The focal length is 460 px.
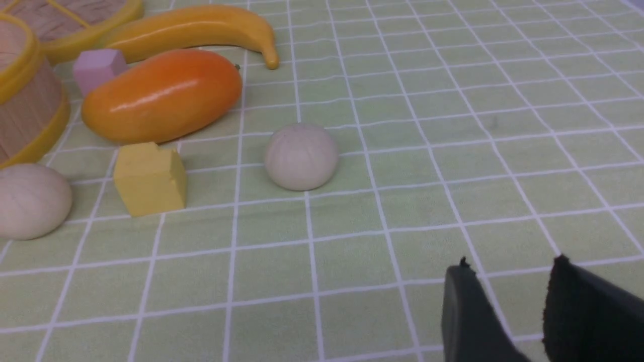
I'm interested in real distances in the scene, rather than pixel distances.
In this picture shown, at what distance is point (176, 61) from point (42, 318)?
204mm

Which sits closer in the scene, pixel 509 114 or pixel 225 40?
pixel 509 114

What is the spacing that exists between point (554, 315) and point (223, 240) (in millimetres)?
222

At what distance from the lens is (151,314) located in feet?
0.840

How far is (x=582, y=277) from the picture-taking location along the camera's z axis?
9.8 centimetres

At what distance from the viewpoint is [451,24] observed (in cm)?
50.2

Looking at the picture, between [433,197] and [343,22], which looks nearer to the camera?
[433,197]

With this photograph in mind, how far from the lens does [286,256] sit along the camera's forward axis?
281 millimetres

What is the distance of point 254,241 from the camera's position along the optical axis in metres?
0.291

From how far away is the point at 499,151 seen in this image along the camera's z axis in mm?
344

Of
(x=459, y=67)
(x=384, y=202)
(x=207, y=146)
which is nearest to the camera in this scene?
(x=384, y=202)

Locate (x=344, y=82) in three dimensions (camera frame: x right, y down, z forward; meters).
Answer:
(0.012, -0.100, 0.427)

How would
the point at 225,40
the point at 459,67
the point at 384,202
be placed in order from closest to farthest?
1. the point at 384,202
2. the point at 459,67
3. the point at 225,40

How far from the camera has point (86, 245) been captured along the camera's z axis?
29.5cm

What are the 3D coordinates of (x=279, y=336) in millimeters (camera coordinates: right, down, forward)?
(-28, 78, 242)

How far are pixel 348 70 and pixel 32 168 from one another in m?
0.275

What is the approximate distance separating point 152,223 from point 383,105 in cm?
21.1

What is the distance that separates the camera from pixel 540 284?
0.259 m

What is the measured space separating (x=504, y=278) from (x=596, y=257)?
5.9cm

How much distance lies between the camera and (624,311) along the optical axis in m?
0.087

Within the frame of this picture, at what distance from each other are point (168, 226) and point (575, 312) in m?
0.260

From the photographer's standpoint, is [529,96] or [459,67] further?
[459,67]

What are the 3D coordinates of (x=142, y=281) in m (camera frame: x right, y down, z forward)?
(-0.112, 0.055, 0.272)
